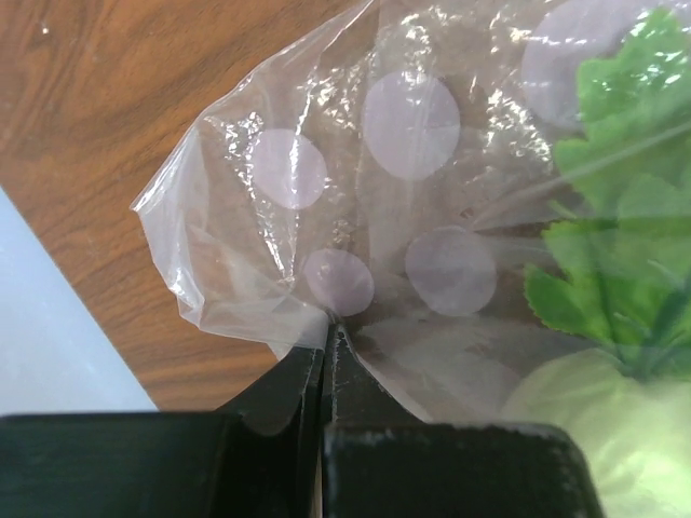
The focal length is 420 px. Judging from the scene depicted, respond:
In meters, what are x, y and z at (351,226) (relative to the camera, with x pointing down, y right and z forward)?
(-0.010, 0.000, 0.120)

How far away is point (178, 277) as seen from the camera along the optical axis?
0.163m

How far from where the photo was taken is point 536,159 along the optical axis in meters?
0.090

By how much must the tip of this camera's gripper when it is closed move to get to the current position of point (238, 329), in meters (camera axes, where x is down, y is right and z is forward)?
(0.002, -0.037, 0.016)

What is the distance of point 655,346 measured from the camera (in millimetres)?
92

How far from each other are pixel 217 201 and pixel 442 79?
8.1cm

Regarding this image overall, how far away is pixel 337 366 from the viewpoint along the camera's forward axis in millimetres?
101

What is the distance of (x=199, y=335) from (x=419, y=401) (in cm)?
10.9

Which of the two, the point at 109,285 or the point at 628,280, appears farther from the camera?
the point at 109,285

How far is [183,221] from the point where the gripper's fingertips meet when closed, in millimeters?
65

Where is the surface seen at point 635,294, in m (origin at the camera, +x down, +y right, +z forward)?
(0.007, 0.061, 0.090)

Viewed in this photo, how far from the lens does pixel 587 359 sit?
0.103m

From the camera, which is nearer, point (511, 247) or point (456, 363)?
point (511, 247)

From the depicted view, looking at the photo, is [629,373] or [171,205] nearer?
[629,373]

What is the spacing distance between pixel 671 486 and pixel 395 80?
4.74 inches

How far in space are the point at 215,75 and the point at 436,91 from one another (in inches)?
2.71

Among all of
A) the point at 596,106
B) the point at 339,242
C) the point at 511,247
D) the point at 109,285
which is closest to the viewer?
the point at 596,106

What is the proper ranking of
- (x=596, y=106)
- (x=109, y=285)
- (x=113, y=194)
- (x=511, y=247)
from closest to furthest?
1. (x=596, y=106)
2. (x=511, y=247)
3. (x=113, y=194)
4. (x=109, y=285)

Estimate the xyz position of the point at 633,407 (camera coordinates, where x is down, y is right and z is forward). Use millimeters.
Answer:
(35, 67, 99)

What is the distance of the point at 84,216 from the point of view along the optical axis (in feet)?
0.622

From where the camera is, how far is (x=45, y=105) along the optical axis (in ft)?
0.543

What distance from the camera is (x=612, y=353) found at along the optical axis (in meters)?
0.099

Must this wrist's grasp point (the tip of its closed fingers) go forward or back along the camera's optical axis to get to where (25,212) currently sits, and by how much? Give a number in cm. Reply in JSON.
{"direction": "forward", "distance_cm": 6.3}

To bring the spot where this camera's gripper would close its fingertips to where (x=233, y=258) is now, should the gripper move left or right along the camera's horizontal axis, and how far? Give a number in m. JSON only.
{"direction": "left", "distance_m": 0.033}

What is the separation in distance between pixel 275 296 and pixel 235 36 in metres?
0.080

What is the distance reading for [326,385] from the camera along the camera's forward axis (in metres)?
0.091

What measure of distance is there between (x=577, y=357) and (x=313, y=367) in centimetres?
6.5
